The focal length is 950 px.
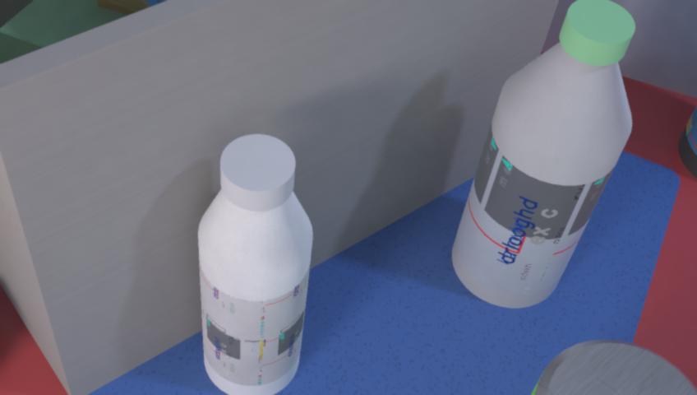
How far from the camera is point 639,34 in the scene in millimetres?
639

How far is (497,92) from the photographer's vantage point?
0.54m

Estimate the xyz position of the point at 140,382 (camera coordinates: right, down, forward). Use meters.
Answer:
(-0.107, 0.095, 0.488)

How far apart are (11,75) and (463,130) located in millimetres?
290

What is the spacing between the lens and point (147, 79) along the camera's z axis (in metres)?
0.35

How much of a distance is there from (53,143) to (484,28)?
231mm

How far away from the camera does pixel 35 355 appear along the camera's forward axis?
0.49 meters

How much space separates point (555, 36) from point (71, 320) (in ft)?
1.30

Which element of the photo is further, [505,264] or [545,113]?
[505,264]

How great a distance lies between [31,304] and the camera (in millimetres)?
443

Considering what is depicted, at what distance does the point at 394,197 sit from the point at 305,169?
0.10 meters

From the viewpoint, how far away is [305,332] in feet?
1.69

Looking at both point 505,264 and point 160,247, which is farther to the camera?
point 505,264

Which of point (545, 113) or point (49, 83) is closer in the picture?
point (49, 83)

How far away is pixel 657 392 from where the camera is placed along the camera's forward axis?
1.270ft

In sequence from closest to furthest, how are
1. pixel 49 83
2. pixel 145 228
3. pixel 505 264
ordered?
pixel 49 83 → pixel 145 228 → pixel 505 264

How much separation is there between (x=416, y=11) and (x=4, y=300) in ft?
0.89

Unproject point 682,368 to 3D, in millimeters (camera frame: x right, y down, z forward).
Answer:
(185, 94, 525)

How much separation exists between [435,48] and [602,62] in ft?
0.28

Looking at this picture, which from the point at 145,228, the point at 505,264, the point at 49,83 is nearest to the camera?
the point at 49,83

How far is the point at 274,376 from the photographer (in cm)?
47.5

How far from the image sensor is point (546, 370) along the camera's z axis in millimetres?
392

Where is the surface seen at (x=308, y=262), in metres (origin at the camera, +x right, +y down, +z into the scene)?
(-0.018, 0.029, 0.422)
